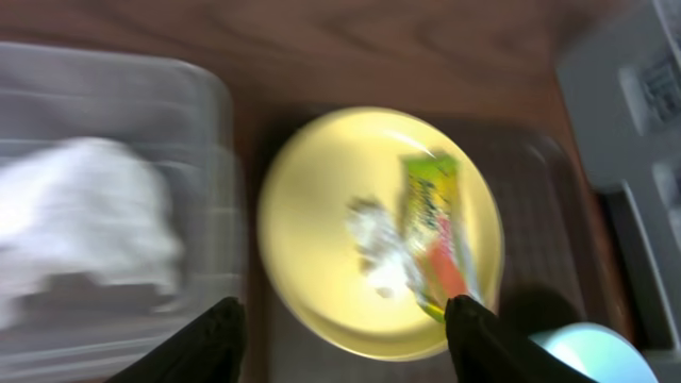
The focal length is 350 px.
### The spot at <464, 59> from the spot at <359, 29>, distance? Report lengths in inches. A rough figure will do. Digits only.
4

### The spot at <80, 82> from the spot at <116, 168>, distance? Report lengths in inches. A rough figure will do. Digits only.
2

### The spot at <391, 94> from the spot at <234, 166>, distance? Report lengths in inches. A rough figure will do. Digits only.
6

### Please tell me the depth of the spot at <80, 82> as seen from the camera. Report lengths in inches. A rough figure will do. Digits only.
7

